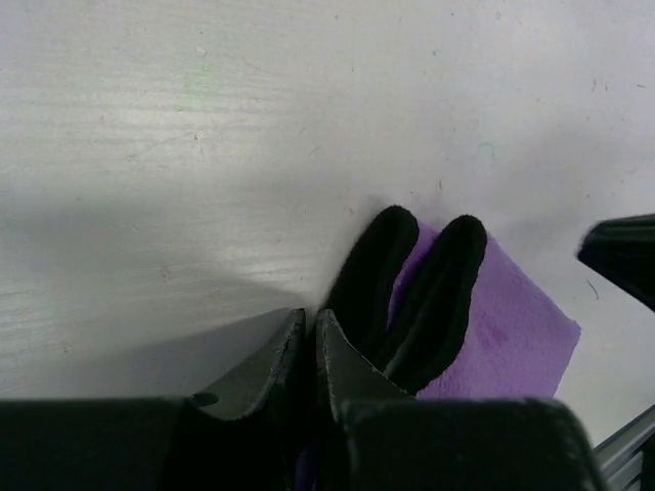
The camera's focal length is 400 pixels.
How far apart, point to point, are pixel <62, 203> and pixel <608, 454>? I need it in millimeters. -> Approx. 412 mm
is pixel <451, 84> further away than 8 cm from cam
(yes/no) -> Yes
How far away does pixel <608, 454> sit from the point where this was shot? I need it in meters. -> Approx. 0.324 m
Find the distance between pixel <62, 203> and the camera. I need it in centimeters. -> Approx. 10.8 cm
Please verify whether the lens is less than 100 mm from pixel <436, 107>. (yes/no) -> No
